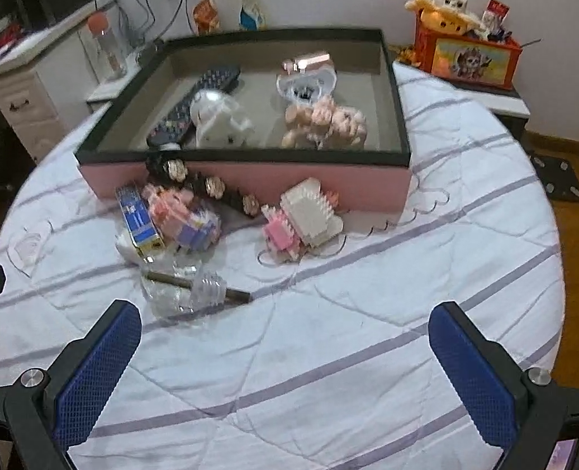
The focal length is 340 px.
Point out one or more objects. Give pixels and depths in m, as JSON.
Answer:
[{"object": "pink box", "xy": [345, 181], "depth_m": 0.243}]

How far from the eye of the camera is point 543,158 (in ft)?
4.01

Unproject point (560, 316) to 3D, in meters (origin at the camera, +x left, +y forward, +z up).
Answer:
(-0.201, 0.193, -0.066)

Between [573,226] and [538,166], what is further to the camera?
[538,166]

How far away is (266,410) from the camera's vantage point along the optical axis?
0.600 feet

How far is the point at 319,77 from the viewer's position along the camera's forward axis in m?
0.29

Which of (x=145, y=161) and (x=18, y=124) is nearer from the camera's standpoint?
(x=145, y=161)

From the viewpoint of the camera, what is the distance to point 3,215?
132.2cm

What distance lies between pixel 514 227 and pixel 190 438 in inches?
10.91

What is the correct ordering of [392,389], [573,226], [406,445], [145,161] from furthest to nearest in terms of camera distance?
[573,226]
[145,161]
[392,389]
[406,445]

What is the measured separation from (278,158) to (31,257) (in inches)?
9.84

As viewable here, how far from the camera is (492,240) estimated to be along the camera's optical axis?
233 mm

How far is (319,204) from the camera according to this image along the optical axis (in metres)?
0.23

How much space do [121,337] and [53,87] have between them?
1.13 metres

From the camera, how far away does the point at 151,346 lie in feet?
0.69

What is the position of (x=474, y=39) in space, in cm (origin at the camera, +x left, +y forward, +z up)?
(-54.8, 78.2, 55.8)

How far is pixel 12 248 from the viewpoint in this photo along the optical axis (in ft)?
0.88

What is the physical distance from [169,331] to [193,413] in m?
0.06
